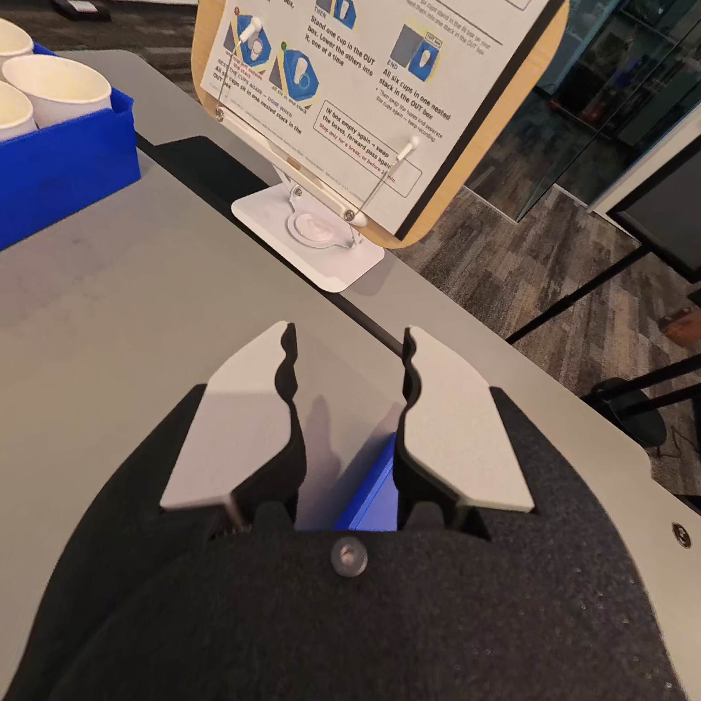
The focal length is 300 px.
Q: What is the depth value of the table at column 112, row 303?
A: approximately 337 millimeters
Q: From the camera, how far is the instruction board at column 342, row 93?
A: approximately 293 millimeters
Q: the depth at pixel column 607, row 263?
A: approximately 2533 millimeters
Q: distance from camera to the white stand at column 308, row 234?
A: approximately 476 millimeters
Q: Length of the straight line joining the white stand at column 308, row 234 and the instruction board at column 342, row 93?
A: approximately 205 millimeters
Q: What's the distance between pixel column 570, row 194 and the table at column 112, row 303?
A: approximately 4105 millimeters
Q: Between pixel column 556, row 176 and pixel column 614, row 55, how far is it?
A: approximately 2431 millimeters
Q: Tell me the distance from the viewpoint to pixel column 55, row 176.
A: approximately 327 millimeters
